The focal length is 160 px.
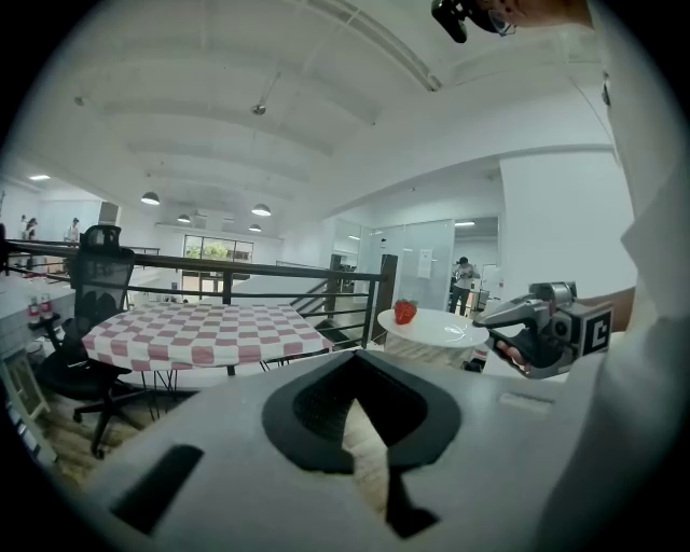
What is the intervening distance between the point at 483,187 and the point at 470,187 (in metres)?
0.293

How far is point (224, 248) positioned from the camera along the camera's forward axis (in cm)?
600.9

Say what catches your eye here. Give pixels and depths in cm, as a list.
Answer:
- table [205,330]: 59.9 cm
- plate [437,325]: 23.6 cm
- strawberry [403,313]: 23.2 cm

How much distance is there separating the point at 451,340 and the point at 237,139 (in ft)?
15.458

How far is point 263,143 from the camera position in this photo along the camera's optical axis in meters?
2.872

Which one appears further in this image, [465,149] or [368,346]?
[368,346]

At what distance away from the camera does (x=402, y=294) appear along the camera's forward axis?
431.6 cm

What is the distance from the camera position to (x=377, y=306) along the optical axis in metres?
2.136

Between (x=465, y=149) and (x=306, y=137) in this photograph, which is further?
(x=306, y=137)

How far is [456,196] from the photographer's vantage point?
3.165m

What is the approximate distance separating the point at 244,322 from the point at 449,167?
224.3 cm

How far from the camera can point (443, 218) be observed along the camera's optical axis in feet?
11.286

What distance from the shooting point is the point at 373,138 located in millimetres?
2330

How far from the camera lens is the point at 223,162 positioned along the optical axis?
3.246 metres

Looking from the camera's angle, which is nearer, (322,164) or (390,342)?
(390,342)

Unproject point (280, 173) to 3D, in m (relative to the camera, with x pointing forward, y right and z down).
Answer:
(4.049, -1.985, -2.933)

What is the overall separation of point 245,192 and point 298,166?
7.474 feet

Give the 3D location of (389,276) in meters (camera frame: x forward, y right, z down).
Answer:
(2.115, 0.522, 0.021)
